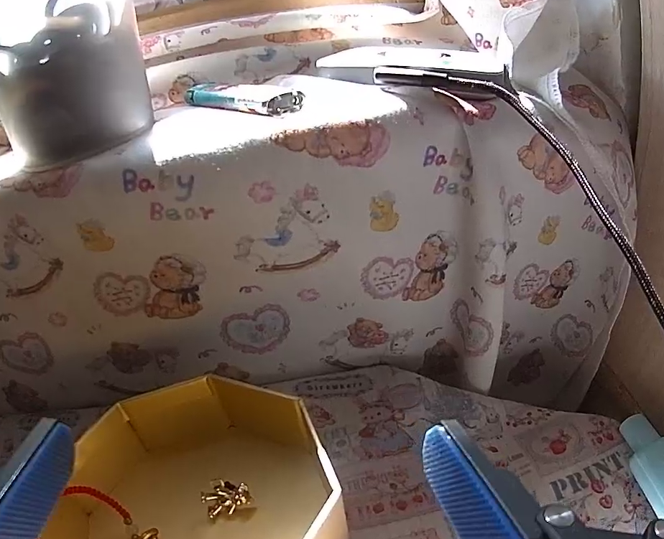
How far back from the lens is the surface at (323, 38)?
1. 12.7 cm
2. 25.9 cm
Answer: 2
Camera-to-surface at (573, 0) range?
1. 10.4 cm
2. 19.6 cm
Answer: 2
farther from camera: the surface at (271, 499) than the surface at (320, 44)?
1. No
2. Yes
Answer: 1
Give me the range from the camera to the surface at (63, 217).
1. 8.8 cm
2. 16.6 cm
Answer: 2
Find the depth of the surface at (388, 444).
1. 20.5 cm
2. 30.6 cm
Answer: 1
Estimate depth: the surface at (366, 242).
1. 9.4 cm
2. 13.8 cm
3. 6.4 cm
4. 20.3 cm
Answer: 4
